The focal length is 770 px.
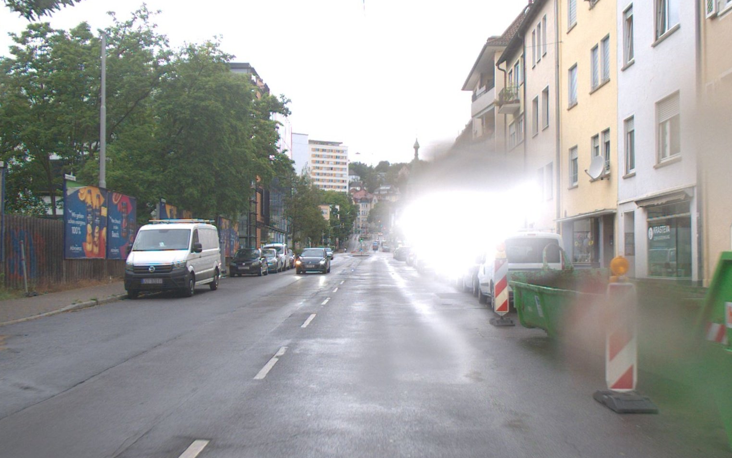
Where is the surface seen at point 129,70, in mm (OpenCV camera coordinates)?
(-12572, -8027, 41927)

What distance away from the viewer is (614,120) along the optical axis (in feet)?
84.2

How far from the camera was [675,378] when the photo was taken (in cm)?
906

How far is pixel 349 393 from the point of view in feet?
25.1

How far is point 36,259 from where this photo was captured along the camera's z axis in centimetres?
2440

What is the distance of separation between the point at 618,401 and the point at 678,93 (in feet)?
50.5

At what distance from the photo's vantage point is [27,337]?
13048mm

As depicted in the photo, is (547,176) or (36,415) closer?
(36,415)

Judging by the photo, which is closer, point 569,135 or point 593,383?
point 593,383

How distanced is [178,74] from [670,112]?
2964cm

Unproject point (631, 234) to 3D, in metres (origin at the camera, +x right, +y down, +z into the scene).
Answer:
(8.50, 0.15, 24.51)

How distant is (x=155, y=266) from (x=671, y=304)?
18.6m

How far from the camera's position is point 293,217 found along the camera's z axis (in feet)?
246

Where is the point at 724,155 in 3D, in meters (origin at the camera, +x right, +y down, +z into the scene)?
(8.28, -1.62, 17.70)

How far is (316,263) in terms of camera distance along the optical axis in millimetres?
45195

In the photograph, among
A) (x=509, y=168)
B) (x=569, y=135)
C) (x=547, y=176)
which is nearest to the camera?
(x=569, y=135)

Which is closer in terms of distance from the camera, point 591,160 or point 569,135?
point 591,160

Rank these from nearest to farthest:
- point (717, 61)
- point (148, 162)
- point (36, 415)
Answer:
point (36, 415) → point (717, 61) → point (148, 162)

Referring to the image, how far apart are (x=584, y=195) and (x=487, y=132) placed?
26940mm

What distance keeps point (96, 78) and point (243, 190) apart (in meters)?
9.42

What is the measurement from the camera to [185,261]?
80.1 feet

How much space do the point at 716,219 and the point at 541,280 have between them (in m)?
6.65

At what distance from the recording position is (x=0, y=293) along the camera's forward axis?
21628mm
